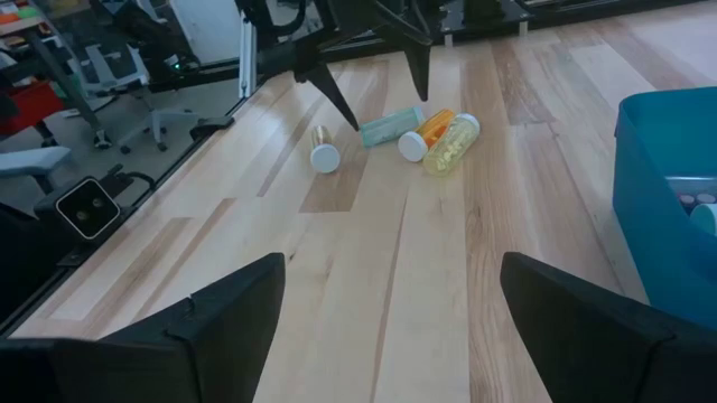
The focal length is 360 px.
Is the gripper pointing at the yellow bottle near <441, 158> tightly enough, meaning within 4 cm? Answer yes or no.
no
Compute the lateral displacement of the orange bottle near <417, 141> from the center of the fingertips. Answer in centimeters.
3.8 cm to the right
